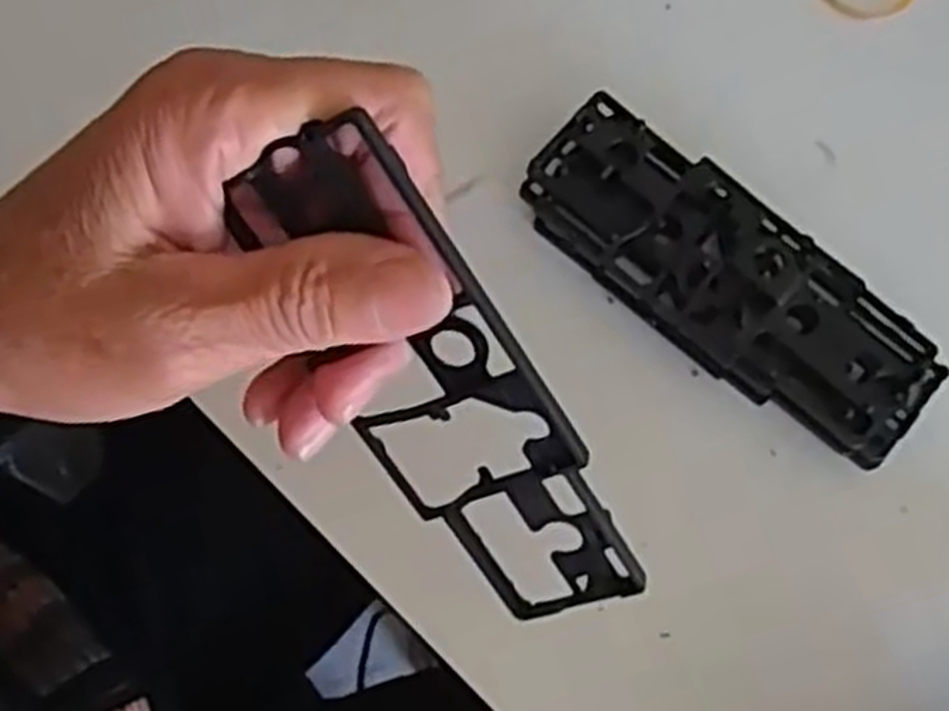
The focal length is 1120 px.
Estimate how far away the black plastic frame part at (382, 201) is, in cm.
23.2
